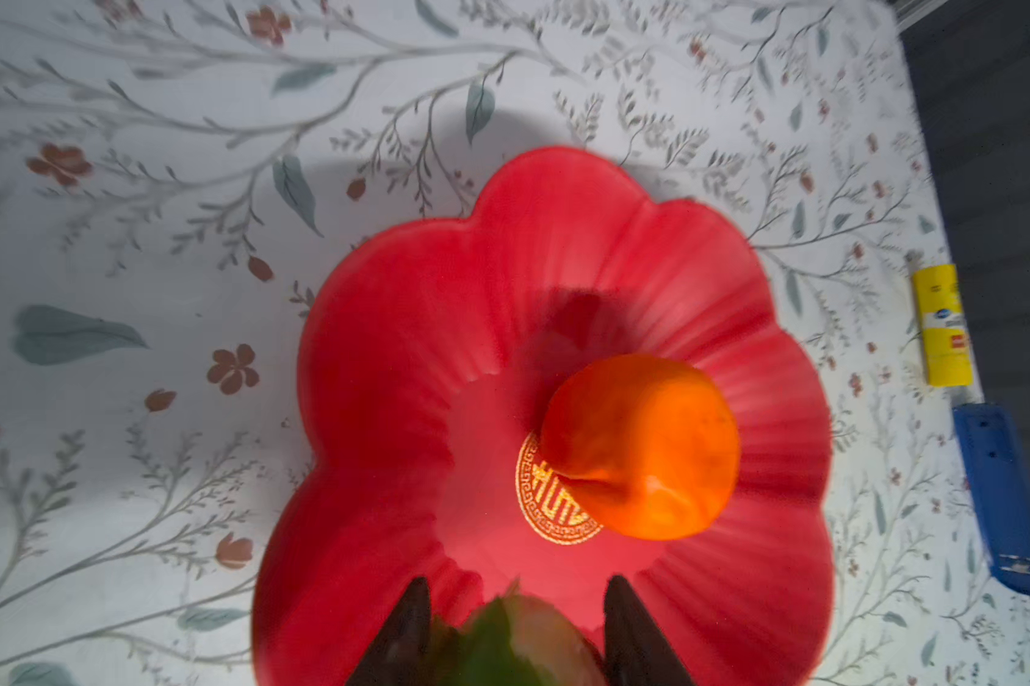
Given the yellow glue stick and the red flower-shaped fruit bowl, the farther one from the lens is the yellow glue stick.
